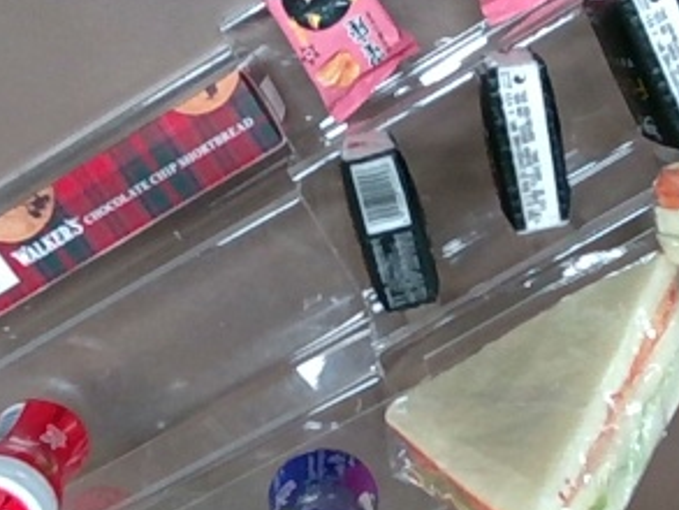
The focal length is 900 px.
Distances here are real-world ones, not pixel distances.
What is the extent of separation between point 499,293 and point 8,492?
0.798ft

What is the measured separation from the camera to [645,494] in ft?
1.911

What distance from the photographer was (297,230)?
522mm

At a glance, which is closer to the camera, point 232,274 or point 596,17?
point 596,17

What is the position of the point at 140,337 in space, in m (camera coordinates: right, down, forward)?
(-0.120, 0.050, 0.541)

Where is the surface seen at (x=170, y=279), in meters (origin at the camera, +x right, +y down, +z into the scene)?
(-0.100, 0.014, 0.532)

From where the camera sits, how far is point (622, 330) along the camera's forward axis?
1.147 feet

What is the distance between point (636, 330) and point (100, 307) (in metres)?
0.318

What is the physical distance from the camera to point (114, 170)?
0.417 m

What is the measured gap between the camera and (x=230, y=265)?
52.9 centimetres

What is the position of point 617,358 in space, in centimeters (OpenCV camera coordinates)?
(10.7, 4.0, 34.0)

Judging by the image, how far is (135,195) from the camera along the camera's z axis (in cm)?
42.1

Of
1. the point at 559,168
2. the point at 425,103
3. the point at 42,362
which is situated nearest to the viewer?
the point at 559,168

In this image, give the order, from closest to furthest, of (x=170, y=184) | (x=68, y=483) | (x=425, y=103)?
1. (x=170, y=184)
2. (x=68, y=483)
3. (x=425, y=103)

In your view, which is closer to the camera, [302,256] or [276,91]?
[276,91]

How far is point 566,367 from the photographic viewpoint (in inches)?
13.67

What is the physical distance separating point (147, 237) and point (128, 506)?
0.165m

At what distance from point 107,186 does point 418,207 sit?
146 mm

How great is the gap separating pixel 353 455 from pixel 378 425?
0.063ft

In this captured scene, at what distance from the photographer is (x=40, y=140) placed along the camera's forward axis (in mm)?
526

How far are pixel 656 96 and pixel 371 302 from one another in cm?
21.3

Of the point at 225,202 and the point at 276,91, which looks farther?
the point at 225,202

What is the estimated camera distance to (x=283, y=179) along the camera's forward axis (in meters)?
0.514
